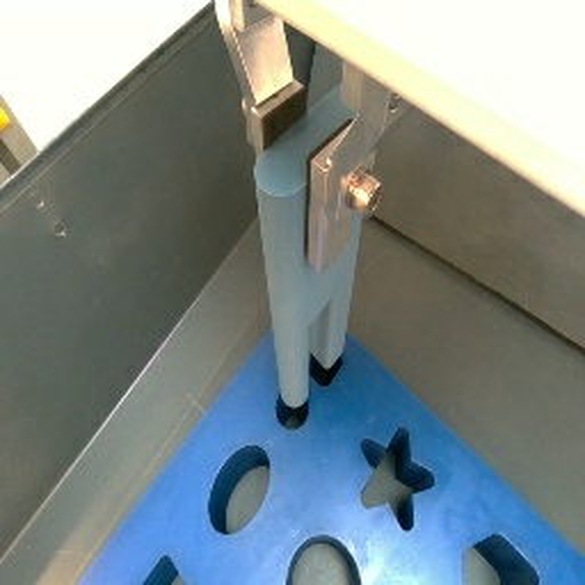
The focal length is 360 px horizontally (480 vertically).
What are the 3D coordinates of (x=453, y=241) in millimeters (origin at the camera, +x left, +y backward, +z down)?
(-154, -326, -35)

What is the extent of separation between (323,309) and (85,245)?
183 mm

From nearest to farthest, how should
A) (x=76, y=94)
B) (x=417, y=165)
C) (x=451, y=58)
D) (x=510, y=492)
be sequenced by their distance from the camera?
1. (x=451, y=58)
2. (x=510, y=492)
3. (x=76, y=94)
4. (x=417, y=165)

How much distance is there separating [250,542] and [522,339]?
253mm

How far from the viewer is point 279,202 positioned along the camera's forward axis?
0.374 feet

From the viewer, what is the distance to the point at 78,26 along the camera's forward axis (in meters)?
0.271

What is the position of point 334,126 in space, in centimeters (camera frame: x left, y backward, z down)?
(-1.7, -12.2, -4.3)

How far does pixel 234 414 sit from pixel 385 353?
0.138 meters

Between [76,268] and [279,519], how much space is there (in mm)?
191

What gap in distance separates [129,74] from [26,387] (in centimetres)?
18.0

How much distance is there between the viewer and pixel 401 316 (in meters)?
0.319

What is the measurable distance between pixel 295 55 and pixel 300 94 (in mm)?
261

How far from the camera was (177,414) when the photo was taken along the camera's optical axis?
0.299 m

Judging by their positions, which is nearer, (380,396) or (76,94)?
(380,396)

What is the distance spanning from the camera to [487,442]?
27.1 cm

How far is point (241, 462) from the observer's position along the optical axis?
250 mm

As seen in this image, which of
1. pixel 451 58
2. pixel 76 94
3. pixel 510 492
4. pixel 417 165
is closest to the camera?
pixel 451 58

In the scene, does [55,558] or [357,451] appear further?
[55,558]

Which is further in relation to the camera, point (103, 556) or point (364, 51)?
point (103, 556)

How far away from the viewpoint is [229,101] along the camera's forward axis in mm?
313

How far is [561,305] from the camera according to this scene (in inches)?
11.45

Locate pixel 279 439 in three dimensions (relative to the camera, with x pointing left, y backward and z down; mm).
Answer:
(4, -235, 73)

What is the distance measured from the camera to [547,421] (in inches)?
10.73
